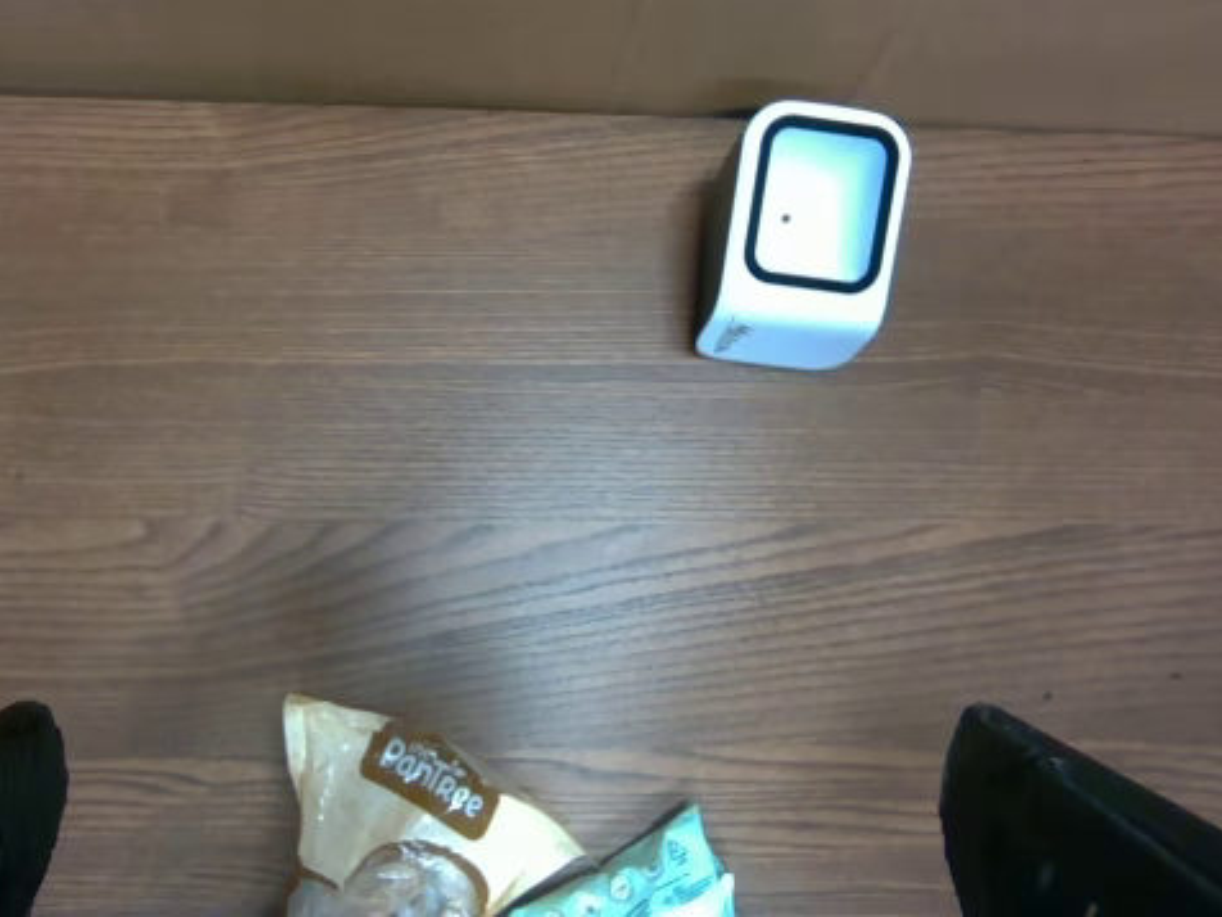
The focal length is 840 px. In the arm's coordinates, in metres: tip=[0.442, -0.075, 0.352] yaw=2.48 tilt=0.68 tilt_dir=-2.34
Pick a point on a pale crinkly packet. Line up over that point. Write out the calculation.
Pale crinkly packet: pixel (427, 843)
Spot straight below the gripper: (426, 668)
Offset right in the picture ~ 0.002 m
Offset up in the picture ~ -0.077 m
Picture right, in the arm's axes = (cos(yaw), sin(yaw)) = (cos(2.48), sin(2.48)) = (-0.789, 0.614)
Picture up, in the arm's axes = (-sin(yaw), cos(yaw)) = (-0.614, -0.789)
Move = offset right * picture right + offset up * picture up = 0.002 * (-0.789, 0.614) + (-0.077) * (-0.614, -0.789) = (0.046, 0.062) m
Target = tip + move = (0.442, -0.075) + (0.046, 0.062) = (0.488, -0.013) m
Length of the move = sqrt(0.046**2 + 0.062**2) = 0.077 m
Lined up before moving (within 0.02 m)? 0.077 >= 0.02, so no
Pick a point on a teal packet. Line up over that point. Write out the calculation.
Teal packet: pixel (661, 879)
Spot straight below the gripper: (426, 668)
Offset right in the picture ~ 0.116 m
Offset up in the picture ~ -0.099 m
Picture right, in the arm's axes = (cos(yaw), sin(yaw)) = (cos(2.48), sin(2.48)) = (-0.789, 0.614)
Picture up, in the arm's axes = (-sin(yaw), cos(yaw)) = (-0.614, -0.789)
Move = offset right * picture right + offset up * picture up = 0.116 * (-0.789, 0.614) + (-0.099) * (-0.614, -0.789) = (-0.031, 0.149) m
Target = tip + move = (0.442, -0.075) + (-0.031, 0.149) = (0.411, 0.074) m
Length of the move = sqrt((-0.031)**2 + 0.149**2) = 0.152 m
Lined up before moving (within 0.02 m)? 0.152 >= 0.02, so no
